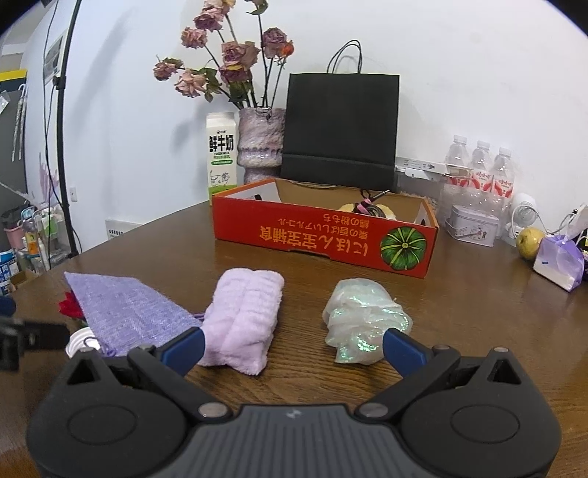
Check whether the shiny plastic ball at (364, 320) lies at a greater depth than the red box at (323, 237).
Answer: no
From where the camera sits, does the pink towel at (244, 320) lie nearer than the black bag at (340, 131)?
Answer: yes
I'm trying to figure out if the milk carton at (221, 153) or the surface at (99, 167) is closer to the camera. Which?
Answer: milk carton at (221, 153)
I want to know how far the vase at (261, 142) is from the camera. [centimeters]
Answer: 57.6
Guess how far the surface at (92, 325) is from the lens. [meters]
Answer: 0.167
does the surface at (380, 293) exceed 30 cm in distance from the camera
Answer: no
